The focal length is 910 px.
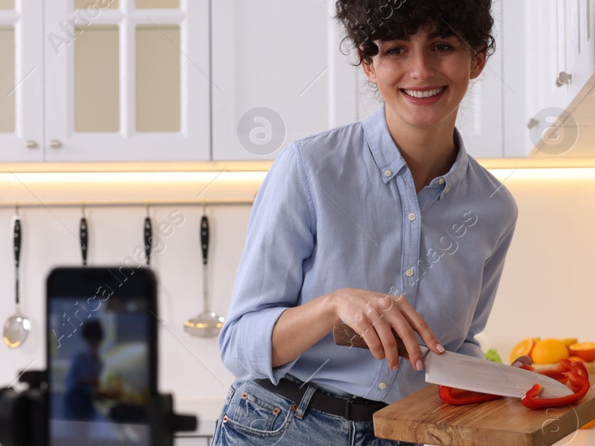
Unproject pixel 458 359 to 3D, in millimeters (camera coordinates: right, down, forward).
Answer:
(181, 153, 1008)

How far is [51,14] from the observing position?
2.32 m

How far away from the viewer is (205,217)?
8.44 feet

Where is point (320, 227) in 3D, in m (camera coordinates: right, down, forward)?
(0.03, 0.01, 1.13)

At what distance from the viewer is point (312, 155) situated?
116 cm

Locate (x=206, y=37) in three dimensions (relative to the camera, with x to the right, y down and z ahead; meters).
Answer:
(-0.21, -0.44, 2.27)

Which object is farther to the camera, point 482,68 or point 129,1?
point 129,1

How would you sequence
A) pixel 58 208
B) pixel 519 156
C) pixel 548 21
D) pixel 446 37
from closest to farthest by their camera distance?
1. pixel 446 37
2. pixel 548 21
3. pixel 519 156
4. pixel 58 208

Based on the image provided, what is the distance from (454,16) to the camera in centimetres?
108

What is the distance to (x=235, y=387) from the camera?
1192 millimetres

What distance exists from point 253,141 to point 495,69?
613 millimetres

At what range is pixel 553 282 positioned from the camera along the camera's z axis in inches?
98.7

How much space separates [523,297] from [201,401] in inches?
36.5

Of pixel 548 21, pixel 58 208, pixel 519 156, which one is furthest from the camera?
pixel 58 208

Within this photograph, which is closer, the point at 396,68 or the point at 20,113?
the point at 396,68

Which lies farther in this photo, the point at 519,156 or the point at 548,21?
the point at 519,156

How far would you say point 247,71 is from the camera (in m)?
2.26

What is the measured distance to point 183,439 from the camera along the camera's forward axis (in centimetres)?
208

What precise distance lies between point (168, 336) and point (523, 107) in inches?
44.4

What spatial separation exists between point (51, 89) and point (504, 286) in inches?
50.6

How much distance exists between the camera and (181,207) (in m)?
2.60

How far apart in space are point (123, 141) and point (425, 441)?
1504mm

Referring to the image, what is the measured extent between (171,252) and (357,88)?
0.75m
